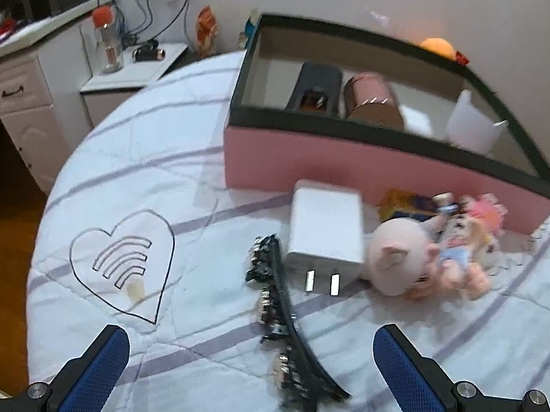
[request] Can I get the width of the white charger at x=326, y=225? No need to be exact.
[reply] 4 centimeters
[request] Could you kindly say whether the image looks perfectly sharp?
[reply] No, it's somewhat soft and blurry.
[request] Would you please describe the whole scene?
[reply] A pale cloth with faint stripes and a heart outline covers a surface, where a white plug adapter, a dark clip-like item and some small figurines sit beside an open pink box with dark edges. The box holds a few small items, and pale cabinets stand in the background. Two dark blue gripper fingers reach in from the bottom edge.
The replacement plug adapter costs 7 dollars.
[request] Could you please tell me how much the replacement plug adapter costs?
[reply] 7 dollars.
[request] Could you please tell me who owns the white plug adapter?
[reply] Sorry, the photo can't show that.
